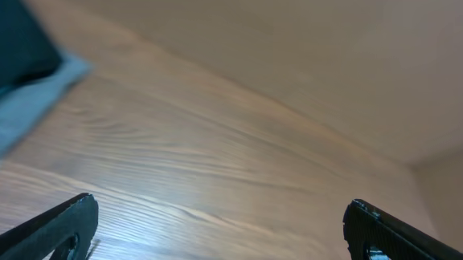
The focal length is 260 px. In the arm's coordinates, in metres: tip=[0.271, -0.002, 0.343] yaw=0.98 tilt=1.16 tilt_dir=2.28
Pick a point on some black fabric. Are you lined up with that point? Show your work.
Black fabric: pixel (11, 55)
Where the gripper would land if it went straight down: below the image
Error right in the image ≈ -0.157 m
Error up in the image ≈ 0.209 m
Image right, in the arm's axes = (cos(yaw), sin(yaw)) = (cos(0.98), sin(0.98)) = (0.557, 0.830)
Image up, in the arm's axes = (-sin(yaw), cos(yaw)) = (-0.830, 0.557)
Move = error right × image right + error up × image up = -0.157 × (0.557, 0.830) + 0.209 × (-0.830, 0.557) = (-0.261, -0.014) m
Goal = tip + move = (0.271, -0.002) + (-0.261, -0.014) = (0.010, -0.016) m
Length of the move = √((-0.261)² + (-0.014)²) = 0.261 m
Lined up (within 0.02 m)? 0.261 ≥ 0.02, so no
